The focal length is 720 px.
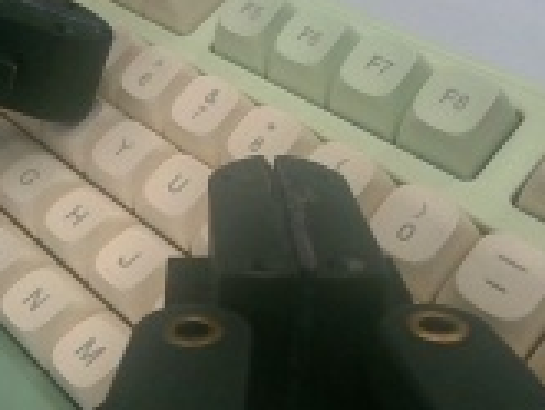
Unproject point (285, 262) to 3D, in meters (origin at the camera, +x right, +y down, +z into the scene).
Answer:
(0.001, 0.007, 0.080)

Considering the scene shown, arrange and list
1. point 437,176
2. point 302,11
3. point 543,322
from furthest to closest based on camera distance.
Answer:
point 302,11 > point 437,176 > point 543,322

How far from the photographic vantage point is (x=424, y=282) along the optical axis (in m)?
0.131

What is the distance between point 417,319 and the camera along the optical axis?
75 mm

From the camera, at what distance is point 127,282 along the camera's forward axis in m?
0.143

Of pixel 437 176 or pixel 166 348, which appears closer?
pixel 166 348

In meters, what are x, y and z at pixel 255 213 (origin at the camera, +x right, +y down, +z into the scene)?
(-0.002, 0.001, 0.092)

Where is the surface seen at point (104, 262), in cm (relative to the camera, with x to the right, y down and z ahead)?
(-3.5, 1.2, 14.7)

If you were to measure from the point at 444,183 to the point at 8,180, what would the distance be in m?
0.099

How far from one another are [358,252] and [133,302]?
0.071 meters

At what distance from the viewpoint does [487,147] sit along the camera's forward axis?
14.7 cm

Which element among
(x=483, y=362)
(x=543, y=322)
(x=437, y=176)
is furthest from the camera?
(x=437, y=176)

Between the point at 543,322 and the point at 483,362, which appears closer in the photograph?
the point at 483,362

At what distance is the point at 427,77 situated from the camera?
0.154 meters

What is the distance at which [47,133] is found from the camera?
175 millimetres

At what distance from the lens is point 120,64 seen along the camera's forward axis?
0.178 m

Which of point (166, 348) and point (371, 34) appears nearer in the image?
point (166, 348)

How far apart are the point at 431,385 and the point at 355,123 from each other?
10.2 centimetres

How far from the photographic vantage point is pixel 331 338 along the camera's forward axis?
0.259 feet

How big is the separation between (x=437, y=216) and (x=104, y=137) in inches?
3.13

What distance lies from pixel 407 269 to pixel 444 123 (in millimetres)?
32

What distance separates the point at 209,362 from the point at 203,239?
0.255 feet

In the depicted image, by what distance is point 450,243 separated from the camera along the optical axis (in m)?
0.132
